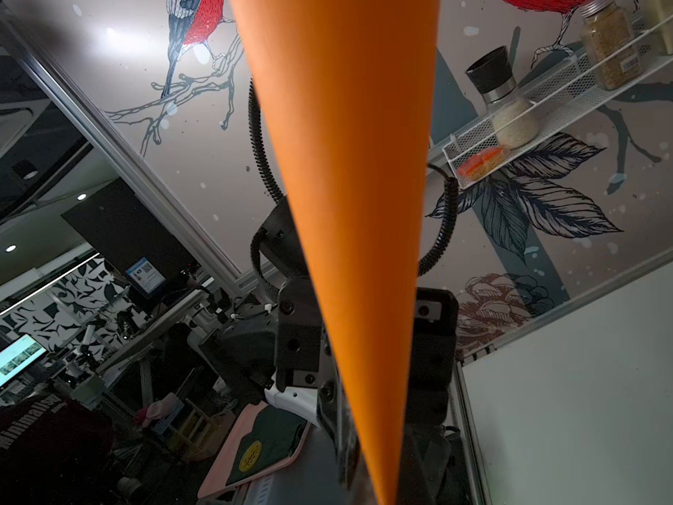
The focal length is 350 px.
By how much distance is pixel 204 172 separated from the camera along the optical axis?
701mm

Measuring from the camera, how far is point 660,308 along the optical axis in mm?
503

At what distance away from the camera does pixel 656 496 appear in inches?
14.28

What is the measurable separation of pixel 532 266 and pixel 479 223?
0.143 meters

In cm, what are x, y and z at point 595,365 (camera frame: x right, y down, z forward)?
(40.6, 16.5, 51.3)

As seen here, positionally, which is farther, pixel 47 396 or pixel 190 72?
pixel 47 396

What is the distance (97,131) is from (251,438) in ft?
2.483

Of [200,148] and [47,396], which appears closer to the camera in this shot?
[200,148]

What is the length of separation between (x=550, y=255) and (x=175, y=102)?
75.1 cm

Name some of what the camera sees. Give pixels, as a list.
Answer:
- paper (352, 200)

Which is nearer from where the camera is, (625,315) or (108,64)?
(625,315)

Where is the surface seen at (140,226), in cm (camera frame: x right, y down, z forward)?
(-42.9, -5.8, 86.3)

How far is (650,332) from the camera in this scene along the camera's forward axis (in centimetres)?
49.1

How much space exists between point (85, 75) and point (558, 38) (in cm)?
79.4

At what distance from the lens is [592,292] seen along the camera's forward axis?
0.668 m

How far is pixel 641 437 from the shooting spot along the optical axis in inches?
16.15

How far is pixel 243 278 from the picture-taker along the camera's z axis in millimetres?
756

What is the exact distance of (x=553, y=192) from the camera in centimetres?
61.4
